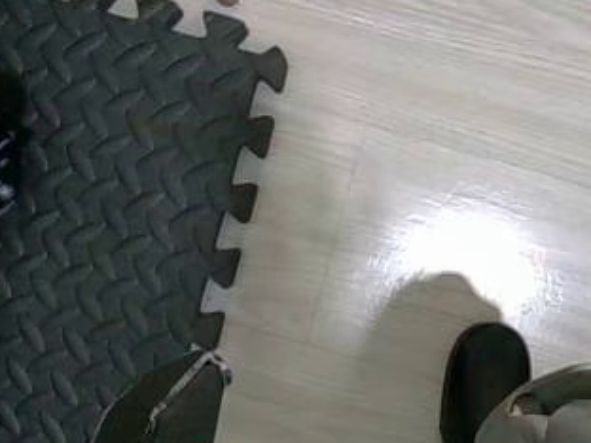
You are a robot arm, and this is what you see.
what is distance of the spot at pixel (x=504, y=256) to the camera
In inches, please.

Somewhere near 24.6in.

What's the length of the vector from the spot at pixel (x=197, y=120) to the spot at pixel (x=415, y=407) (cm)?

Straight line: 29.6cm.

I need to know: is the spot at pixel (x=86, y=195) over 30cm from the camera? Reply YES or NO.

YES

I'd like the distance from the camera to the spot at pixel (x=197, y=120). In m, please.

0.652m or so.

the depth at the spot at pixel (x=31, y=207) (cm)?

Roughly 66.9cm.

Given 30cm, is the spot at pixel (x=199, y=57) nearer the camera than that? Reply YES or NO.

NO

